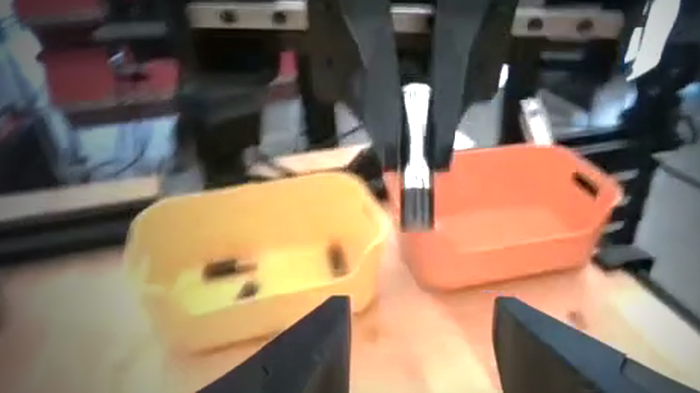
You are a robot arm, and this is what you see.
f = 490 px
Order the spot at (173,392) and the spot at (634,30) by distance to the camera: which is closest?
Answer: The spot at (634,30)
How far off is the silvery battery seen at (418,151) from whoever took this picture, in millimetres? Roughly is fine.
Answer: ~148 millimetres
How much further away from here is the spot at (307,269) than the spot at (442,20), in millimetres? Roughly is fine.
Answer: ~317 millimetres
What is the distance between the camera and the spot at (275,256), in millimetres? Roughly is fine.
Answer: ~509 millimetres
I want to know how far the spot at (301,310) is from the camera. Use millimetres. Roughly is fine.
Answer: ~400 millimetres
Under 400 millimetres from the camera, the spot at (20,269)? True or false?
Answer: False
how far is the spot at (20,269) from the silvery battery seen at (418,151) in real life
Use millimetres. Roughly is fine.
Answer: ~536 millimetres
